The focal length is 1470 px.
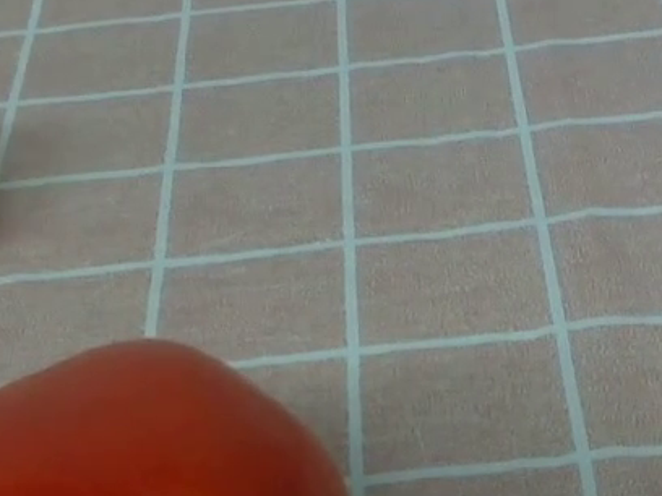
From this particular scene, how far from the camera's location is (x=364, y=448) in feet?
1.06

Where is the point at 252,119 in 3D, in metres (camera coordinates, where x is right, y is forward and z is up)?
(-0.022, 0.424, 0.036)

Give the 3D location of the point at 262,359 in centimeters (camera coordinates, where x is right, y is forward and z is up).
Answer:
(-1.6, 34.8, -2.6)

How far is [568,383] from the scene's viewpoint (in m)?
0.33

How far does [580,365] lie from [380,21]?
0.529 feet

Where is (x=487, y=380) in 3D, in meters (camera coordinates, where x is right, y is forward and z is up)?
(0.036, 0.334, -0.030)

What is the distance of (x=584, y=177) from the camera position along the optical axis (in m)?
0.39

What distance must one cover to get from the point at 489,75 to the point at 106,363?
0.679 ft

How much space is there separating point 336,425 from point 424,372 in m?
0.03

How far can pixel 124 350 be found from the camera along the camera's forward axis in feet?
0.85

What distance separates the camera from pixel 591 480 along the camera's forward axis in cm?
30.7

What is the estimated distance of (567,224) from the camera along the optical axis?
37.4 centimetres

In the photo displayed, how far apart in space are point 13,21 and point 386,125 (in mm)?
138

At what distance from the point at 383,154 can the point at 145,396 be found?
0.18 metres

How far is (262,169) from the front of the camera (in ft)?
1.33

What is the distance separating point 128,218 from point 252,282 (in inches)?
1.79

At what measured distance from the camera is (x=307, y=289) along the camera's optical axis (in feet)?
1.20

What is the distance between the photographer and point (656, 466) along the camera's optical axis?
1.010ft
